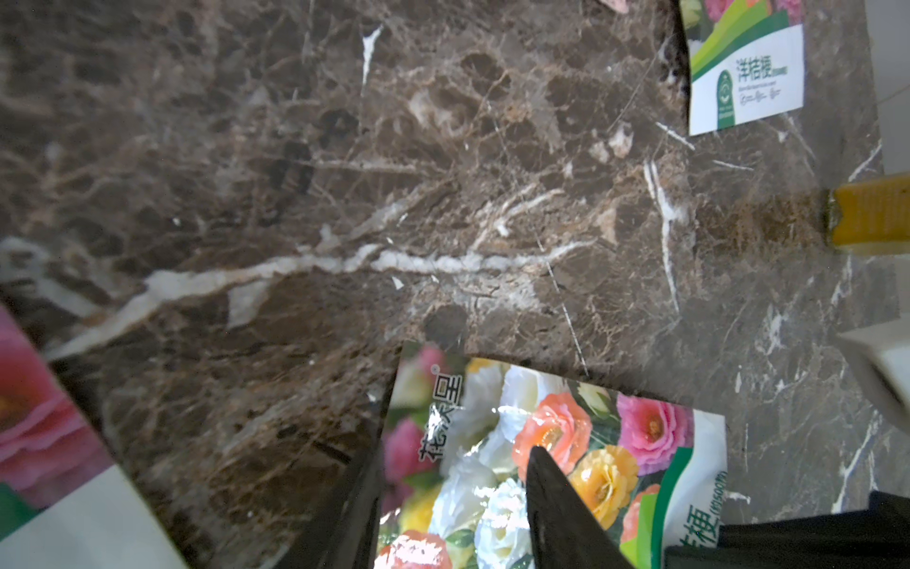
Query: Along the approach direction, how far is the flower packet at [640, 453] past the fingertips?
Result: 0.9 inches.
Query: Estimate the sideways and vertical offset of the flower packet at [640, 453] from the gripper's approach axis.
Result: Right: 3.0 inches and down: 1.1 inches.
